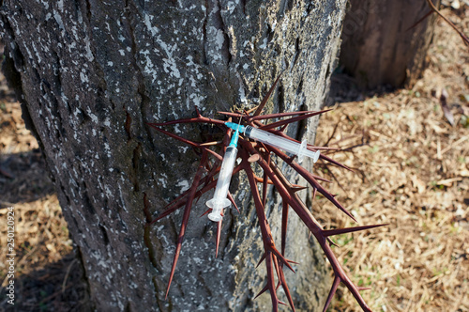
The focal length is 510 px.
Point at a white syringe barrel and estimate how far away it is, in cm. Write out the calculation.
Location: (281, 143)
Edges: (245, 129), (318, 157)
Size in pixels = sqrt((318 - 245)**2 + (157 - 129)**2) = 78 px
Physical size ~ 8.6 cm
Depth = focal length * physical size / size in pixels = 510 * 8.6 / 78 = 56.2 cm
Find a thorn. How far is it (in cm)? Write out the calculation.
Location: (349, 229)
Edges: (322, 233), (388, 224)
Size in pixels = sqrt((388 - 322)**2 + (233 - 224)**2) = 67 px
Physical size ~ 6.5 cm
Depth = focal length * physical size / size in pixels = 510 * 6.5 / 67 = 49.5 cm
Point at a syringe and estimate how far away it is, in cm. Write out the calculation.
Location: (223, 180)
Edges: (214, 220), (236, 130)
Size in pixels = sqrt((236 - 214)**2 + (220 - 130)**2) = 93 px
Physical size ~ 9.8 cm
Depth = focal length * physical size / size in pixels = 510 * 9.8 / 93 = 53.7 cm
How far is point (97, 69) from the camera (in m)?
0.553
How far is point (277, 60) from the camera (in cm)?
59.5
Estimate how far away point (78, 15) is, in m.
0.526
